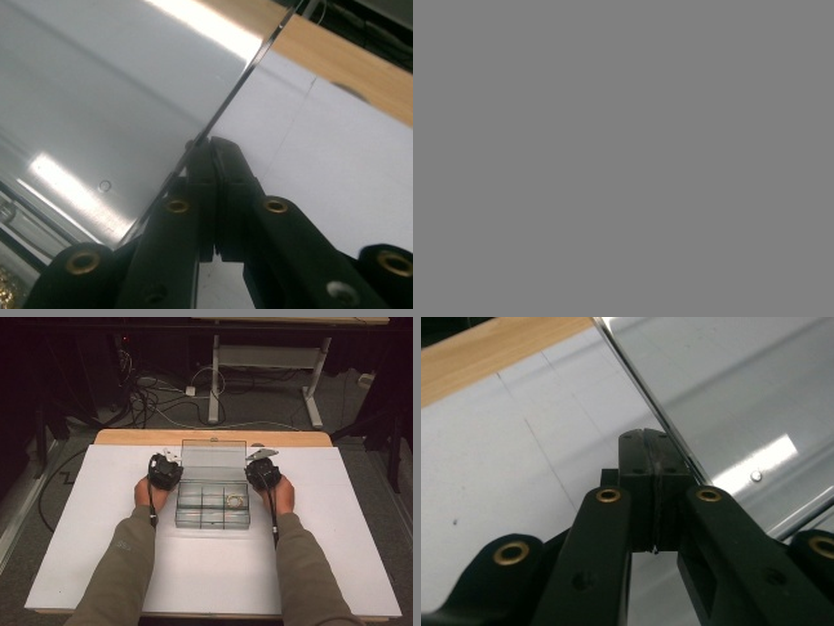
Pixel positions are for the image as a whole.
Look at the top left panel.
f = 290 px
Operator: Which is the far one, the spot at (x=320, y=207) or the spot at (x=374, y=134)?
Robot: spot at (x=374, y=134)
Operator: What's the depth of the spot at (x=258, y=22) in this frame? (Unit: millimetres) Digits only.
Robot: 248
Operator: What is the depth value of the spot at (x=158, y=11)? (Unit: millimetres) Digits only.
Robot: 195
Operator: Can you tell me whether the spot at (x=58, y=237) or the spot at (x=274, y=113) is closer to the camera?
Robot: spot at (x=58, y=237)
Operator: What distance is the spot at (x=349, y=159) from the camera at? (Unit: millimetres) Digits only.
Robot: 165
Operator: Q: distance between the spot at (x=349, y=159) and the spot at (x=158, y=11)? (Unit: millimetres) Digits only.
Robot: 156
